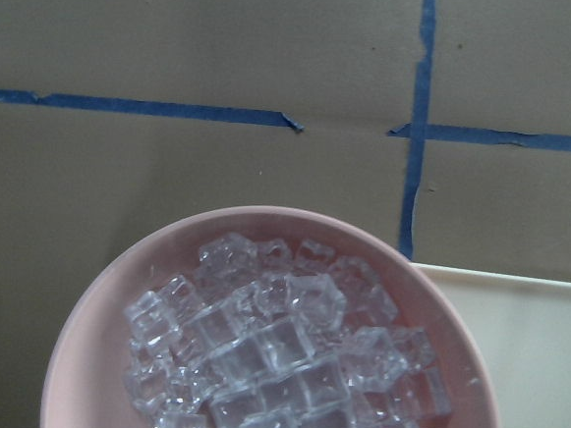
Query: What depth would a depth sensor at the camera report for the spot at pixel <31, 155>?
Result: 32.6 cm
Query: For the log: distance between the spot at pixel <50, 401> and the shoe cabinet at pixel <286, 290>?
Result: I can't see the shoe cabinet here.
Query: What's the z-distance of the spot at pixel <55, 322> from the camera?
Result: 31.6 cm
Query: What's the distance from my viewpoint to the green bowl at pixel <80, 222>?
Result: I don't see any green bowl in this image.
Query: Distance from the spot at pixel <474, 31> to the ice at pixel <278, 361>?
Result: 24.2 cm
